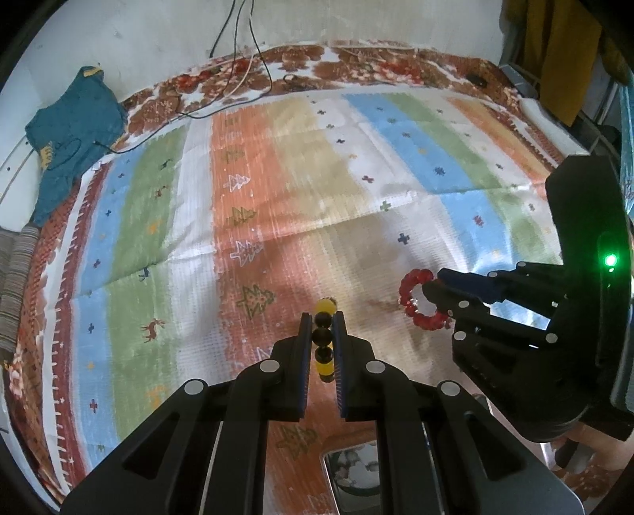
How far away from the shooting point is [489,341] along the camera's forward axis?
96mm

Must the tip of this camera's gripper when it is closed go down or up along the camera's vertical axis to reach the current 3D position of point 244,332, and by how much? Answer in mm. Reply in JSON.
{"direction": "down", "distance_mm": 38}

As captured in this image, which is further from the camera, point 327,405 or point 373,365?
point 327,405

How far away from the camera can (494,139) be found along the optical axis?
0.455 meters

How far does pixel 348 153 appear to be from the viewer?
1.226 feet

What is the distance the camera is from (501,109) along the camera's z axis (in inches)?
23.01

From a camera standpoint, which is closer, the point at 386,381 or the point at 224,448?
the point at 224,448

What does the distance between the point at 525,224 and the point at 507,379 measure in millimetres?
392

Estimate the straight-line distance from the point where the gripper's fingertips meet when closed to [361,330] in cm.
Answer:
12.3

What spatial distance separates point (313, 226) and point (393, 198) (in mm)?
121

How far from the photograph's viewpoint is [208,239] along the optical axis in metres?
0.290

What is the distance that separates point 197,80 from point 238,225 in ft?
2.152

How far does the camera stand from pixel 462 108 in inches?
20.70

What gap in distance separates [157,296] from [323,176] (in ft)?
0.925

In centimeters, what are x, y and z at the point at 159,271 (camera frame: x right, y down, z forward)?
(-20.7, 1.3, 26.3)

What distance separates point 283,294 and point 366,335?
0.097m

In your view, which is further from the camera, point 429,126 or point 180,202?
point 429,126

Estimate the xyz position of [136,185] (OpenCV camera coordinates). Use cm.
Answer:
(-35.3, -14.4, 35.0)

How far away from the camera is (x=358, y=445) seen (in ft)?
0.436

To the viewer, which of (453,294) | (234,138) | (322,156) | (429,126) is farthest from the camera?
(429,126)

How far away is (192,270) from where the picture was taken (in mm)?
266

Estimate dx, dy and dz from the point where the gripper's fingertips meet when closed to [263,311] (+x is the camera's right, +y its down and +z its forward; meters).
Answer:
(-0.061, 0.018, 0.116)

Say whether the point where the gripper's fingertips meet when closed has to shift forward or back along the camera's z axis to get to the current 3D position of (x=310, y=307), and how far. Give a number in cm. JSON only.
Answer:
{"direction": "forward", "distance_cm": 12.2}

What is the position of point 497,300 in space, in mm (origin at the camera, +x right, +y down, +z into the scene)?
(119, 27, 131)

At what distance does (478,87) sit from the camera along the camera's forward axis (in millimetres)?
614

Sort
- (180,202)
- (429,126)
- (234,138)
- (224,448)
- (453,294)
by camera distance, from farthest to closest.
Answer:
1. (429,126)
2. (234,138)
3. (180,202)
4. (453,294)
5. (224,448)

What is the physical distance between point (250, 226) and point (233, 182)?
0.314 ft
